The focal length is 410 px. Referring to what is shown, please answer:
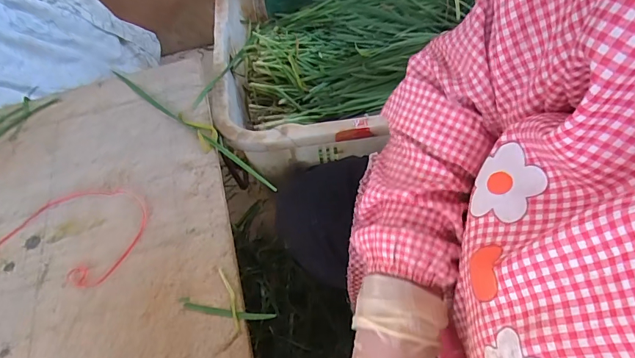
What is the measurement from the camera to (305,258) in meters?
0.407

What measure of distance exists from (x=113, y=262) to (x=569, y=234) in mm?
432

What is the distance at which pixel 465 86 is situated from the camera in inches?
11.19

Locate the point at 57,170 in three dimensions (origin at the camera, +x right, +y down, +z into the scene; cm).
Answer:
(-33.0, -1.1, 53.0)

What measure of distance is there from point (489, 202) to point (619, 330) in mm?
95

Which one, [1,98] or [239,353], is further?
[1,98]

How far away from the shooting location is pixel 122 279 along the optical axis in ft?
1.411

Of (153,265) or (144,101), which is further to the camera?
(144,101)

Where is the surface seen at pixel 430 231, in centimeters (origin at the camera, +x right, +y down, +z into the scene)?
(7.9, 3.7, 28.6)

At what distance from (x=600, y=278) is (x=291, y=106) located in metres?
0.554

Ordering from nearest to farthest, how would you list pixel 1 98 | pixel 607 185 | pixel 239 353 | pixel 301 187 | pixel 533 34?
pixel 607 185
pixel 533 34
pixel 239 353
pixel 301 187
pixel 1 98

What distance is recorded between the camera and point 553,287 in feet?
0.606

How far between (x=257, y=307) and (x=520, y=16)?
64.5 cm

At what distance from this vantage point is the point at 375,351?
259mm

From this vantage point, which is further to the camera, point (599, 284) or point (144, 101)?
point (144, 101)

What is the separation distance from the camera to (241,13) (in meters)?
0.829

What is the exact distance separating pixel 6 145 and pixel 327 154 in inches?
17.09

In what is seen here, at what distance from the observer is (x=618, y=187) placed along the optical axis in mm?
189

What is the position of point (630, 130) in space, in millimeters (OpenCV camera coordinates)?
(132, -20, 171)

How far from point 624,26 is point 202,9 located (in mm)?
1229

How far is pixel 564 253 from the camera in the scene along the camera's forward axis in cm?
18.1

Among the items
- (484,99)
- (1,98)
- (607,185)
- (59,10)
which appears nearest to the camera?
(607,185)

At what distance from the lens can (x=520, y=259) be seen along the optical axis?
0.196 meters
